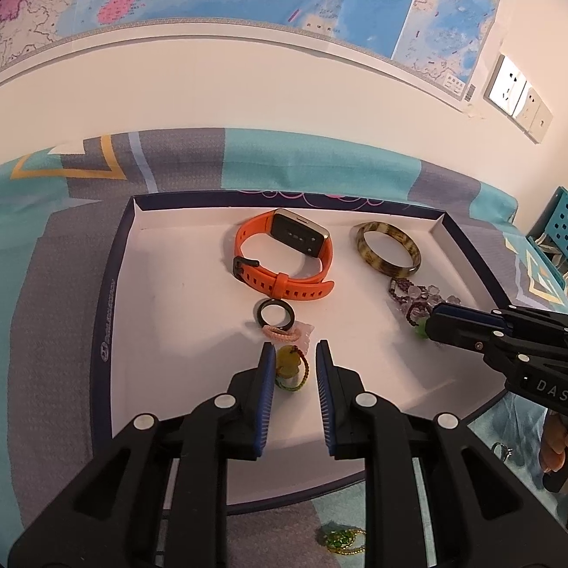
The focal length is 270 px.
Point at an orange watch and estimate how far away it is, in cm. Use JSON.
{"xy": [296, 231], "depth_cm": 18.8}
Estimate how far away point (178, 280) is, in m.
0.16
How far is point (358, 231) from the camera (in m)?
0.22
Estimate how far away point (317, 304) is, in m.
0.17
